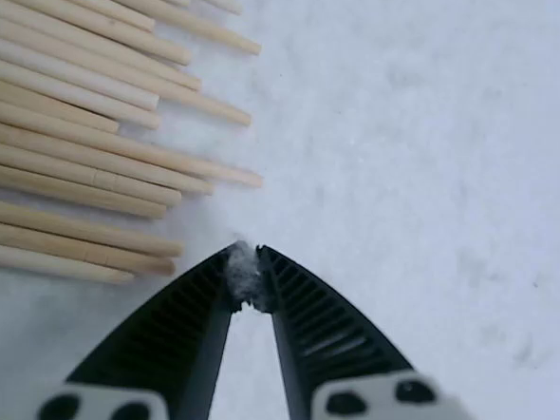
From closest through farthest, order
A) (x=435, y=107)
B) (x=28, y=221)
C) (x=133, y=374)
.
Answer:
1. (x=133, y=374)
2. (x=28, y=221)
3. (x=435, y=107)

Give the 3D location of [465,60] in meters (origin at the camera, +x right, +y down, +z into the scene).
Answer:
(0.081, -0.065, 0.186)

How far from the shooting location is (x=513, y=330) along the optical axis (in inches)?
7.33

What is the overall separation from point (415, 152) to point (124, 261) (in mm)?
118

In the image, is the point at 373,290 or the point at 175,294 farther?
the point at 373,290

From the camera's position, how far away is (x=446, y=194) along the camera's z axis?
17.9cm

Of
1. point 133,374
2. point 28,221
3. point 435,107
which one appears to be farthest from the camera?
point 435,107

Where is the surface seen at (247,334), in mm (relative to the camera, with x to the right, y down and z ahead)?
(-11, 43, 146)

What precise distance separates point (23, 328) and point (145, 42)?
0.305ft

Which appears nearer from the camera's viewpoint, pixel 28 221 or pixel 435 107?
pixel 28 221

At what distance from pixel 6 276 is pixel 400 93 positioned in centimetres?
15.2

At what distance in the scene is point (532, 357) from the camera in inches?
7.45

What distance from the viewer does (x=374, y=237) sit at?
0.17m

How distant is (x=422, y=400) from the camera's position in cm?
7.5

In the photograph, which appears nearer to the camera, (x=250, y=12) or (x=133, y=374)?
(x=133, y=374)

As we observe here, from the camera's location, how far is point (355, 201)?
164mm

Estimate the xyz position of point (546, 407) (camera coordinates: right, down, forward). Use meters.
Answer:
(0.119, 0.088, 0.190)

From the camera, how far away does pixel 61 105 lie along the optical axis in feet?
0.42

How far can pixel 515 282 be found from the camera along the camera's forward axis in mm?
188

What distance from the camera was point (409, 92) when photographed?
0.18 meters

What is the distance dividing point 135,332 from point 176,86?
0.261 ft

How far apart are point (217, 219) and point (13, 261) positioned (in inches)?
2.35
